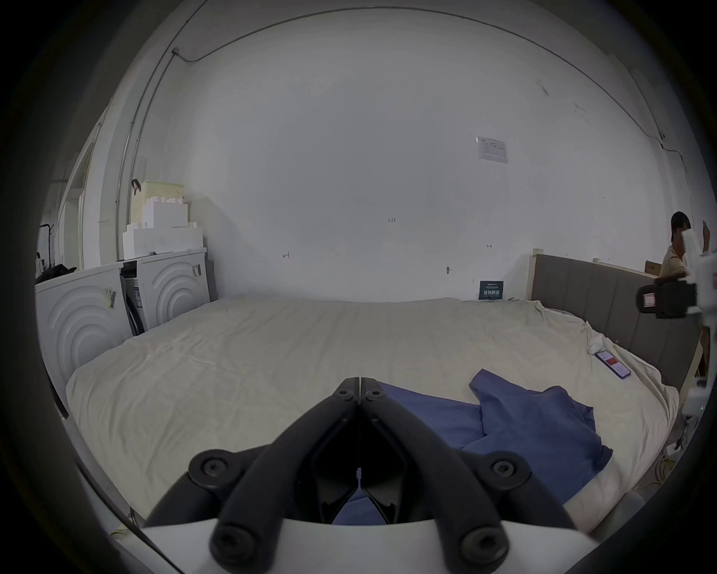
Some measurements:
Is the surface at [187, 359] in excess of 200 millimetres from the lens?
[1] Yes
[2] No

[1]

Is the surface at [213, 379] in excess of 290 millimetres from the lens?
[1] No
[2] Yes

[2]

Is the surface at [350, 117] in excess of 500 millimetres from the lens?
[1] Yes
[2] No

[1]

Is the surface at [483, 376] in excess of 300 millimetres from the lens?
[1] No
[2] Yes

[2]

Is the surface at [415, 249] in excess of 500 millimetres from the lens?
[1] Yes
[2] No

[1]

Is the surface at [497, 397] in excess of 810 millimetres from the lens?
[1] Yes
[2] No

[2]

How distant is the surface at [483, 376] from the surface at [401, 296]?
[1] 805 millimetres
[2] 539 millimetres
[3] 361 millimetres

[1]

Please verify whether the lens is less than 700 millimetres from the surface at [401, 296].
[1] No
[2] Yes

[1]

